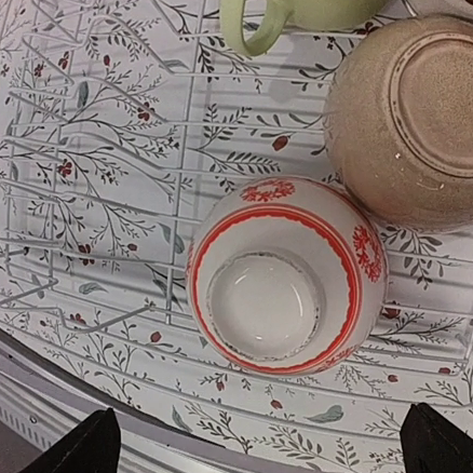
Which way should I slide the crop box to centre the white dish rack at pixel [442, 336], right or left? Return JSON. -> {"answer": "right"}
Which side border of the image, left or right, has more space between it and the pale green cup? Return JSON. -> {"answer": "left"}
